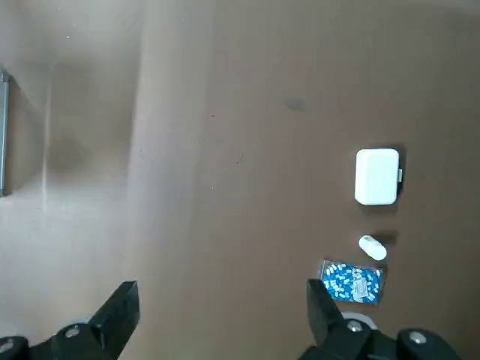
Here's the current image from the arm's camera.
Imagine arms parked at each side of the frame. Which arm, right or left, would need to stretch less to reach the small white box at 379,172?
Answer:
right
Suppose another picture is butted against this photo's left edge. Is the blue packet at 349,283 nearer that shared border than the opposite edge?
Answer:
no
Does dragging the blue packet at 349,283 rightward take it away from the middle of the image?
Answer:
yes
